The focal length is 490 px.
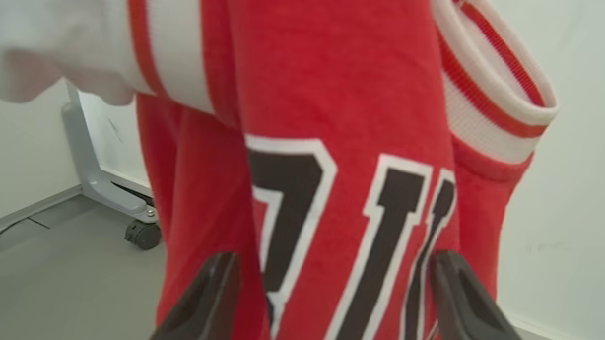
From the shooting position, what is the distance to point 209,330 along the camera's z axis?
88 millimetres

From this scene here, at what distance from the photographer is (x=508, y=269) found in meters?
0.630

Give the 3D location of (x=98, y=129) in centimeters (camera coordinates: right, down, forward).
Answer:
(-40.0, -7.5, 101.2)

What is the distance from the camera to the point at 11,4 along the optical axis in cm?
10.7

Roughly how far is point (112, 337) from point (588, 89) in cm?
74.4

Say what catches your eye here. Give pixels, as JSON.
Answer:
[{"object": "hanging cloth", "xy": [312, 9]}]

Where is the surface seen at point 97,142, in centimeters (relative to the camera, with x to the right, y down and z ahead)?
(-40.7, -5.1, 102.1)

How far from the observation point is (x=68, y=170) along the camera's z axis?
3.184 feet

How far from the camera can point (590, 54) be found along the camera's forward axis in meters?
0.500

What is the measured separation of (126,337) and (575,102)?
71.0 cm

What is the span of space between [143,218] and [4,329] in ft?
0.940

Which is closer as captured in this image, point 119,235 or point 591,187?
point 591,187

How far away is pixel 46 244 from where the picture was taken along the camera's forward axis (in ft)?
3.174

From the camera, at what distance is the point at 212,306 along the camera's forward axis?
0.093 meters

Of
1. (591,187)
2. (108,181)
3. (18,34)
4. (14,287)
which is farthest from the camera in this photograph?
(108,181)

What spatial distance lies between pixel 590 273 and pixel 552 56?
275 millimetres

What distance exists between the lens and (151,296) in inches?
32.75
